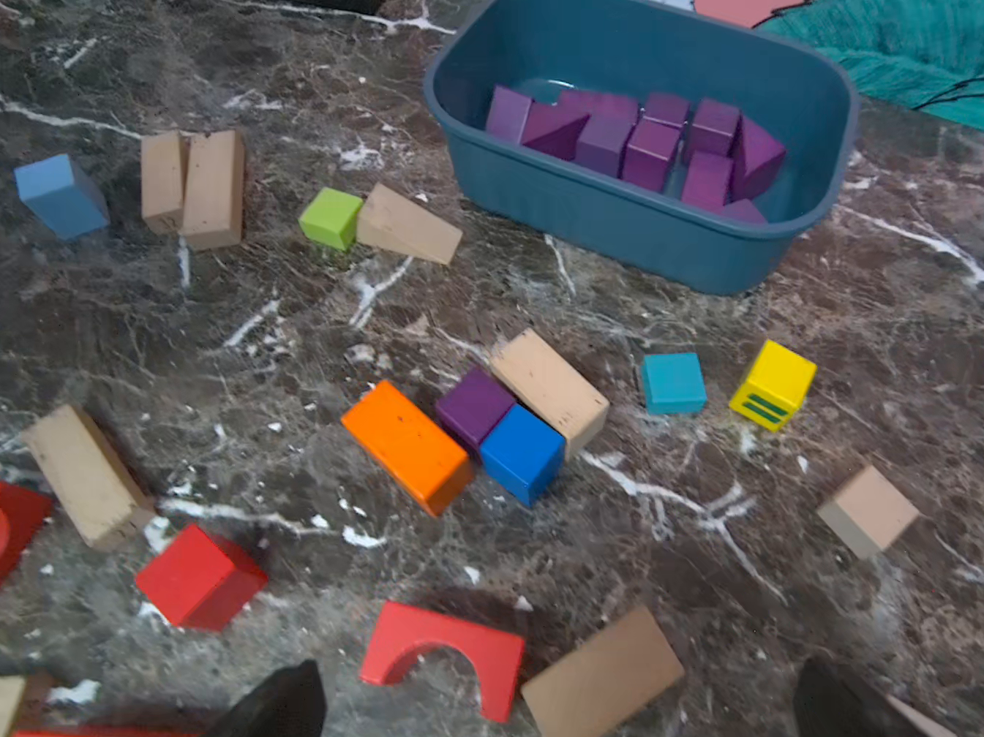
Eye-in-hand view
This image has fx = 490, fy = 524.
how wide the loose purple cube at (x=475, y=409) is? Report lengths in cm. Answer in a sentence.
A grasp on the loose purple cube at (x=475, y=409) requires a jaw opening of about 3.4 cm.
Give the 3D distance separating the red arch at (x=457, y=634) and the loose purple cube at (x=475, y=409). Report lengths in cm. Answer in a sentence.
A string stretched from the red arch at (x=457, y=634) to the loose purple cube at (x=475, y=409) would measure 9.6 cm.
Which object lies further away from the lens, the loose purple cube at (x=475, y=409) or the dark blue storage bin at (x=614, y=221)? Answer in a sentence.
Of the loose purple cube at (x=475, y=409) and the dark blue storage bin at (x=614, y=221), the one with the larger depth is the dark blue storage bin.
